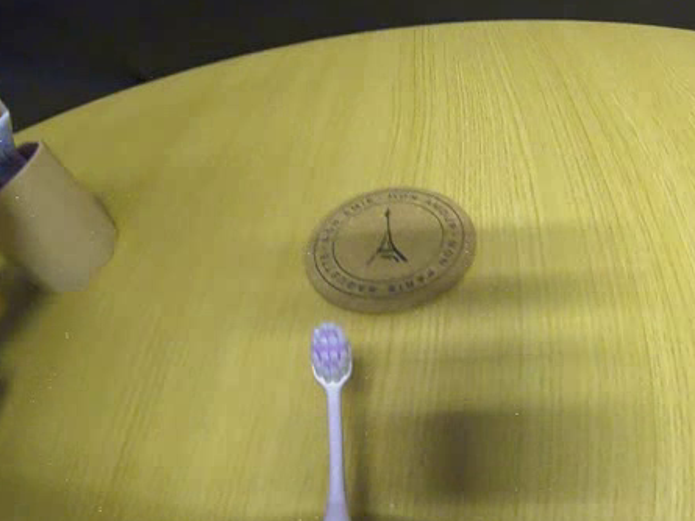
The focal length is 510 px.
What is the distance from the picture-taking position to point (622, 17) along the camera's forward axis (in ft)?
1.372

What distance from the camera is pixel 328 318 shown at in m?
0.242

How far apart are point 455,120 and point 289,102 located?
0.503 ft

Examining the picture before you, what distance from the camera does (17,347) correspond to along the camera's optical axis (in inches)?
11.52

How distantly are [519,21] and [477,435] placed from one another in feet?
1.572

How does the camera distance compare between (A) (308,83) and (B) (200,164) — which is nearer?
(B) (200,164)

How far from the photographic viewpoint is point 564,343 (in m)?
0.201

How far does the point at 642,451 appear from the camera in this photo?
159 millimetres

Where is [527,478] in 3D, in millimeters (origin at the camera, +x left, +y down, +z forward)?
(-70, 90, 165)

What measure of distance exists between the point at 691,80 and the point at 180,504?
49.6 cm

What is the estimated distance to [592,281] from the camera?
8.65 inches

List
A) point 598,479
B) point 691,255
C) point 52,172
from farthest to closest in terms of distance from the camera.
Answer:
1. point 52,172
2. point 691,255
3. point 598,479

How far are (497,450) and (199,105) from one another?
44.6 centimetres

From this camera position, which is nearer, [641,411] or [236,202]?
[641,411]

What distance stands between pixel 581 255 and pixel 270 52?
17.66 inches

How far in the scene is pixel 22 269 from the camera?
0.960 feet

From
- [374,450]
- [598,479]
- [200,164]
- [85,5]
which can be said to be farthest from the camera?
[85,5]

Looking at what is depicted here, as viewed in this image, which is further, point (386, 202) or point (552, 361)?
point (386, 202)

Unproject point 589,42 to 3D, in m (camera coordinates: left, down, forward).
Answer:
(-0.226, -0.243, 0.395)

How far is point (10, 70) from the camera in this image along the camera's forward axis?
0.511m

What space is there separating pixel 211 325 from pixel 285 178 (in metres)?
0.130

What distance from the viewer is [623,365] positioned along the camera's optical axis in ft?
0.613

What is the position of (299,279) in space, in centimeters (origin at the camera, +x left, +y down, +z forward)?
(2.5, 1.1, 26.5)
